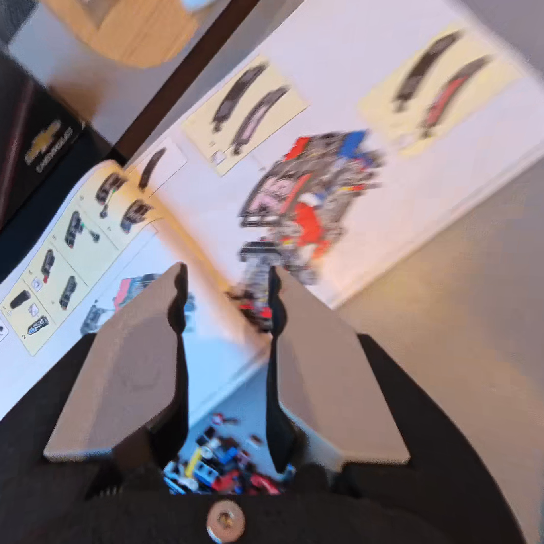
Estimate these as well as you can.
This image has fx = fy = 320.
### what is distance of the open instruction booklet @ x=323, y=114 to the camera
25.3 cm

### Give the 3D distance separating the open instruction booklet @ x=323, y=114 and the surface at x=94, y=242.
19.6 cm

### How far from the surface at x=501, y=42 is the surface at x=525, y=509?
30.3 cm

